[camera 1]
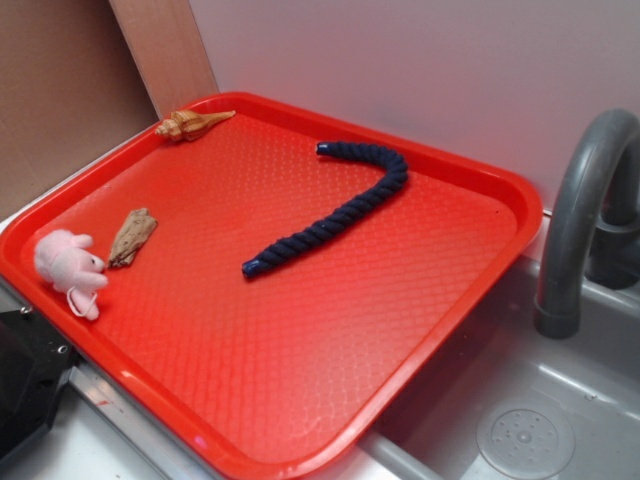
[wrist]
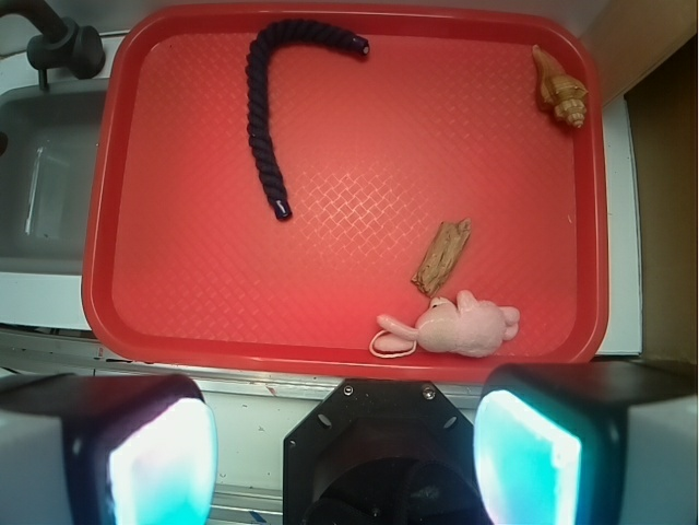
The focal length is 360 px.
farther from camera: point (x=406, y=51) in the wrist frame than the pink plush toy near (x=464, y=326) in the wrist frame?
yes
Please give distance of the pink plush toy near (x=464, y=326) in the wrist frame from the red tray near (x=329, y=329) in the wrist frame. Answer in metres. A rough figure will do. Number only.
0.10
